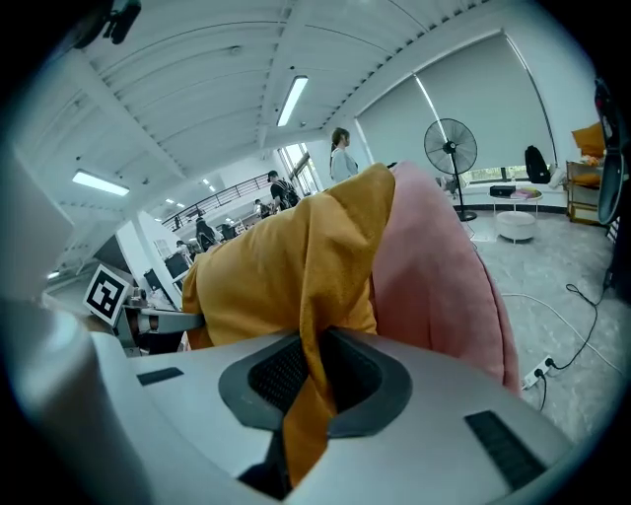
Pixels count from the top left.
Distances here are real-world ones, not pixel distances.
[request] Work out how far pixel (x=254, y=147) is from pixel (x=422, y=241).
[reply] Straight line: 4.14 meters.
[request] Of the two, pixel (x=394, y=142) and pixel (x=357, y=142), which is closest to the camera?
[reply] pixel (x=394, y=142)
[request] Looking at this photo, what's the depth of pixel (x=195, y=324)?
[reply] Somewhere near 0.22 meters.
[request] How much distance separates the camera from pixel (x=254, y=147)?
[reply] 2.98 meters.
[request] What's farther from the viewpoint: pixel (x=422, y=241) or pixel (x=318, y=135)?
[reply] Pixel (x=318, y=135) is deeper.
